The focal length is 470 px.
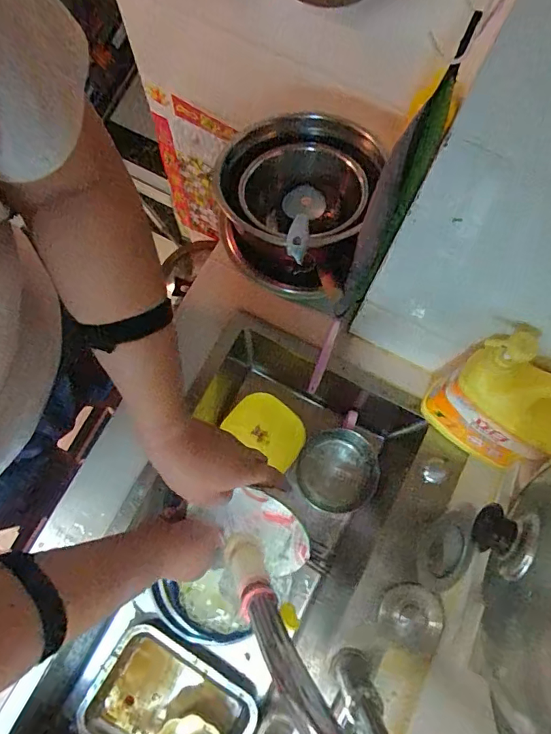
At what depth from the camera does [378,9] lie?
1.843 ft

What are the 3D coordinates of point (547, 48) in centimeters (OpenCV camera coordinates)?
(17.2, -20.1, 29.8)

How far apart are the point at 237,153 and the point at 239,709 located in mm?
873

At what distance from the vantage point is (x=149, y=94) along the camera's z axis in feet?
3.226

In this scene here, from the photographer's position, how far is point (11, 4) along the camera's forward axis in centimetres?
26.3

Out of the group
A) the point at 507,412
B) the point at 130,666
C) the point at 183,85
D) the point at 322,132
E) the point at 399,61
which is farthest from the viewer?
the point at 183,85

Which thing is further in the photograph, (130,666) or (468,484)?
(130,666)

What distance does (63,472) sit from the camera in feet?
2.457

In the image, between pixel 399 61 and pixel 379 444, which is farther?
pixel 379 444

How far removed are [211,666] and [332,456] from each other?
1.301 ft

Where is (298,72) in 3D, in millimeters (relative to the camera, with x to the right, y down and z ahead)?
(34, -438, 702)

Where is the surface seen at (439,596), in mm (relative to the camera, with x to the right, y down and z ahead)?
(211, 296, 609)

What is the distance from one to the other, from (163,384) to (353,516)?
1.590 feet

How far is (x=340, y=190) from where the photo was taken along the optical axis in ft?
2.305

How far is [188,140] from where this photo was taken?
1.039 metres

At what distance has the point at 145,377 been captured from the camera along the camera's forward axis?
448 mm

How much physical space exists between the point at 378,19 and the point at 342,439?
0.612 metres

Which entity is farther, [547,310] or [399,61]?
[399,61]

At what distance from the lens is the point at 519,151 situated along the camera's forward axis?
35.6 centimetres

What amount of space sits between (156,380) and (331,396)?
0.481 m

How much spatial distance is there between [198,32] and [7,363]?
61.8cm

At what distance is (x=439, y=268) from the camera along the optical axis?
18.89 inches

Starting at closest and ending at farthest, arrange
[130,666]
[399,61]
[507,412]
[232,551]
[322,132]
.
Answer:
1. [232,551]
2. [507,412]
3. [399,61]
4. [322,132]
5. [130,666]
